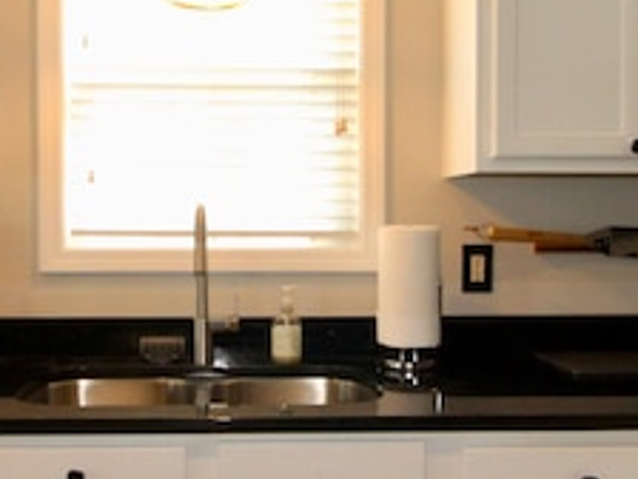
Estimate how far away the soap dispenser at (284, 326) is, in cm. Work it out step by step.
Opposite edges: (286, 285), (286, 365)
Actual size: about 20.2 cm
Size in the image = 365 - 285 = 80 px
Focal length: about 800 px
Depth = focal length * actual size / size in the image = 800 * 20.2 / 80 = 202.0 cm
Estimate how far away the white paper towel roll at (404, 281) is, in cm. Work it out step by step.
Opposite edges: (408, 224), (408, 351)
Actual size: about 29.2 cm
Size in the image = 351 - 224 = 127 px
Depth = focal length * actual size / size in the image = 800 * 29.2 / 127 = 183.9 cm
